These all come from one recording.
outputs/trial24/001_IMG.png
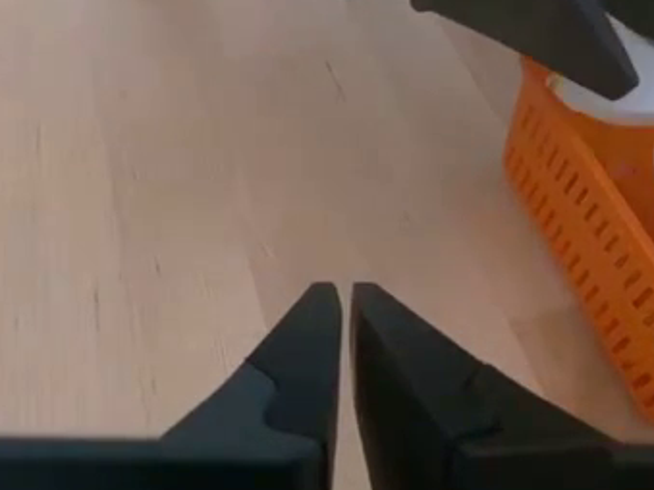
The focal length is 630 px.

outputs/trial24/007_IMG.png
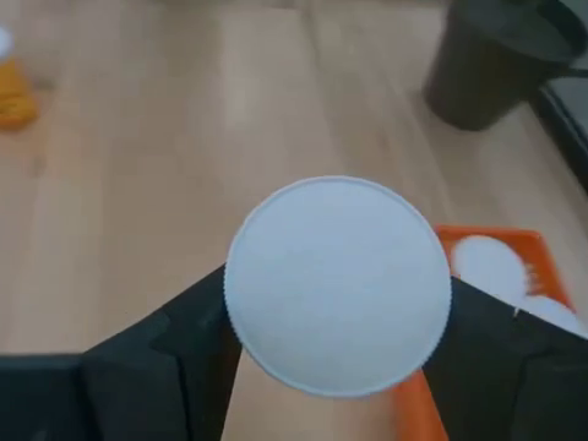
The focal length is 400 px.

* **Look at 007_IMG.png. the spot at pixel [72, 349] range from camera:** 9.0 in.
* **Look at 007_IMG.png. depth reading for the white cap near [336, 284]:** 3.2 in.
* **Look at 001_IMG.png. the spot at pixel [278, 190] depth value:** 10.3 in.
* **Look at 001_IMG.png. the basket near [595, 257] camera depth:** 9.5 in.
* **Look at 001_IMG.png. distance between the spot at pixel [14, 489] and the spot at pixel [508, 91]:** 12.8 in.
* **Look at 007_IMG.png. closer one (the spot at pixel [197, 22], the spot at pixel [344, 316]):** The spot at pixel [344, 316].
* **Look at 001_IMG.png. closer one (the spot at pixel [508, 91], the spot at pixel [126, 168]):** The spot at pixel [126, 168].
